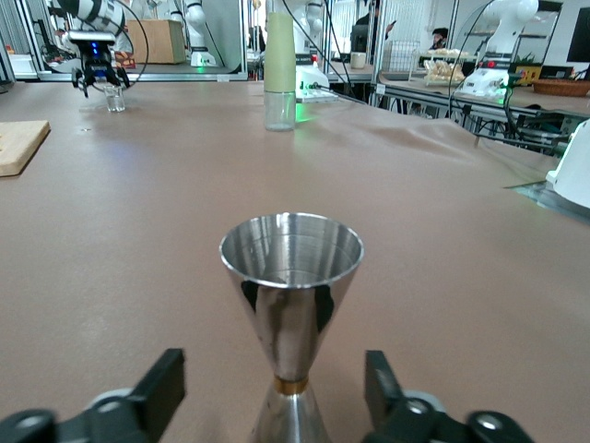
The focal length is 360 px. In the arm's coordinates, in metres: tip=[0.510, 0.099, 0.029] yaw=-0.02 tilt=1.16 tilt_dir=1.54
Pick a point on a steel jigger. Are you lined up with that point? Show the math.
Steel jigger: pixel (291, 276)
Spot straight below the gripper: (276, 368)
Error right in the picture ≈ 0.007 m
Error up in the picture ≈ 0.026 m
Picture right, in the arm's axes = (cos(yaw), sin(yaw)) = (cos(-0.02), sin(-0.02)) = (1.000, -0.020)
Picture up, in the arm's axes = (-sin(yaw), cos(yaw)) = (0.020, 1.000)
Move = error right · picture right + error up · picture up = 0.007 · (1.000, -0.020) + 0.026 · (0.020, 1.000) = (0.008, 0.026) m
Goal = tip + move = (0.510, 0.099) + (0.008, 0.026) = (0.518, 0.125) m
Distance to move = √(0.008² + 0.026²) = 0.027 m
Lined up (within 0.02 m)? 0.027 ≥ 0.02, so no
